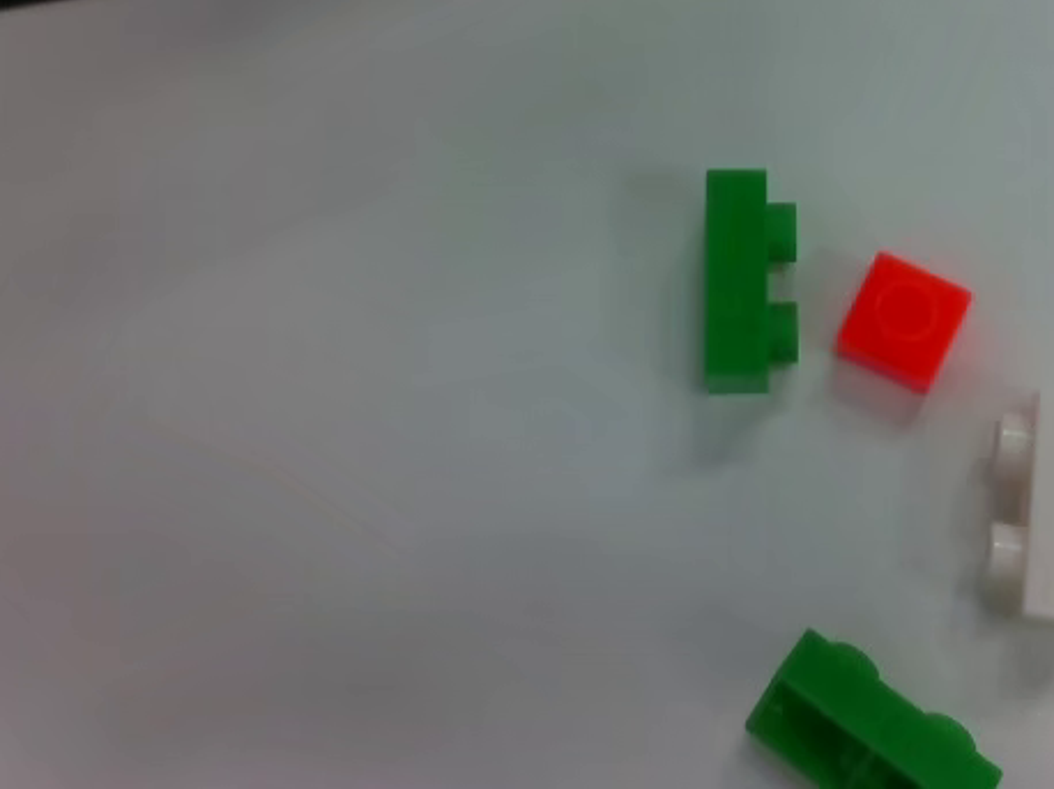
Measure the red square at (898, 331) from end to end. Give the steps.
Real span ≈ 1.6 cm
Endpoints: (880, 370), (926, 272)
Span in pixels = √((926 − 880)² + (370 − 272)²) = 108 px
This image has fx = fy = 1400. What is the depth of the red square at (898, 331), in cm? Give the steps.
Distance from the camera = focal length × real span ÷ span in pixels = 1400 × 1.6 ÷ 108 = 20.7 cm
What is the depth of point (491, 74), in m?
0.23
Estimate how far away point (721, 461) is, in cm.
21.2
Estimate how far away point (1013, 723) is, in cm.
19.8
